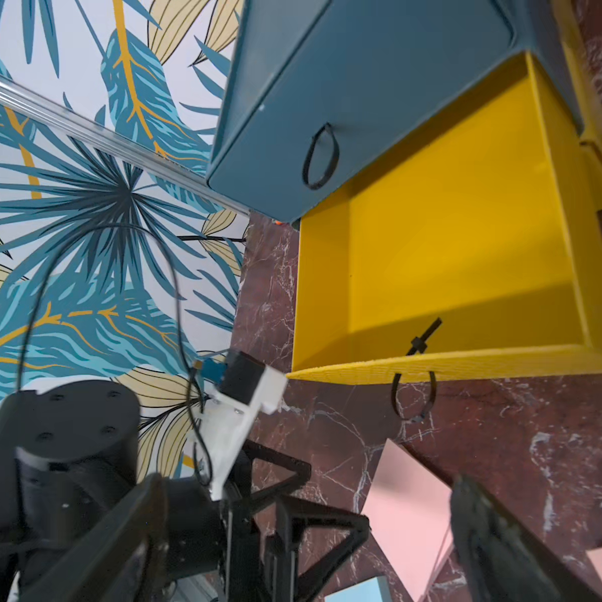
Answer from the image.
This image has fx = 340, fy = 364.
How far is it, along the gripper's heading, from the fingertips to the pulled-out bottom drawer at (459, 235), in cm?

18.4 cm

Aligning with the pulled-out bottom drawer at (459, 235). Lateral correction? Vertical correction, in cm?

right 11.3 cm; up 1.3 cm

